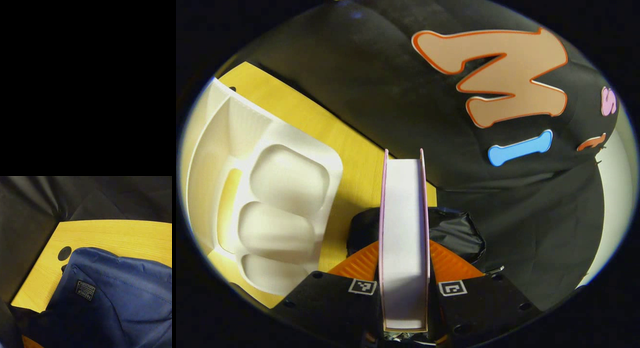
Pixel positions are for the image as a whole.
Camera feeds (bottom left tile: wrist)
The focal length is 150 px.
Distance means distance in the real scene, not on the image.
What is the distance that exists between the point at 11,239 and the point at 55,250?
0.623 ft

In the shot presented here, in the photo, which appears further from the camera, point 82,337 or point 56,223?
point 56,223

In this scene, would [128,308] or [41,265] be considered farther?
[41,265]

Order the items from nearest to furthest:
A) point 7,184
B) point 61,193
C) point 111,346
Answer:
point 111,346
point 7,184
point 61,193

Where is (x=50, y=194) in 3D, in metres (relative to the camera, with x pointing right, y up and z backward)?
(-0.138, 0.384, -0.640)

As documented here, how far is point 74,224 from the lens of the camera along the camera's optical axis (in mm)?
616

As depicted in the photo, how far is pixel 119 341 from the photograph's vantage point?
202mm

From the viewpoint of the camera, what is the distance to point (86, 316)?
251mm

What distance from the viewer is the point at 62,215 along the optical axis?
0.731 meters

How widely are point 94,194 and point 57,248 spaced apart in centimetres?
45.4

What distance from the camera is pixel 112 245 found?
412 millimetres

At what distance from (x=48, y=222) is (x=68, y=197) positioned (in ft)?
0.705

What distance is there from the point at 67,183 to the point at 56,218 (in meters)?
0.244

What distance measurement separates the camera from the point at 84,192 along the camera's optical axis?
0.743m

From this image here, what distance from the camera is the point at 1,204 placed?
0.454 metres

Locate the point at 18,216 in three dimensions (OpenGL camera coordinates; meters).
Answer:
(-0.258, 0.224, -0.520)

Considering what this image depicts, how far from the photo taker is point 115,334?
0.213m
